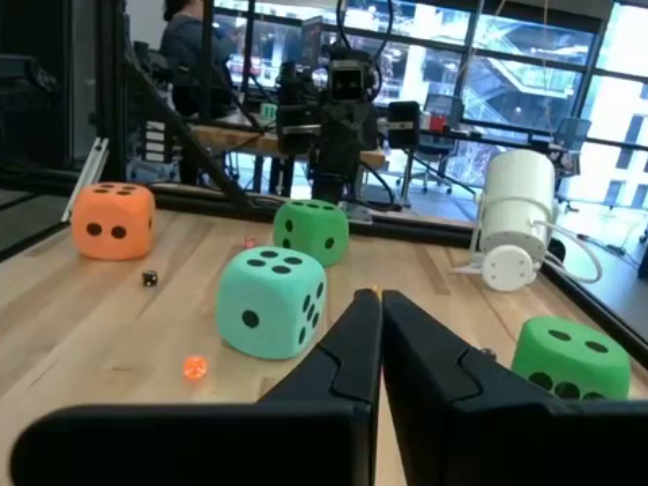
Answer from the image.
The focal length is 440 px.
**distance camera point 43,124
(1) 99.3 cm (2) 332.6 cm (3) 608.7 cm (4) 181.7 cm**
(2) 332.6 cm

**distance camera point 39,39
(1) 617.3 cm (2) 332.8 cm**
(2) 332.8 cm

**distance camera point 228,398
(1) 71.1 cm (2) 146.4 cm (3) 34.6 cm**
(3) 34.6 cm

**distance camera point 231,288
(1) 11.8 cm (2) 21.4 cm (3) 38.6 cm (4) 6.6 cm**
(3) 38.6 cm

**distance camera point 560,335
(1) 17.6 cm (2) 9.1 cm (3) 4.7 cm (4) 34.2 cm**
(4) 34.2 cm

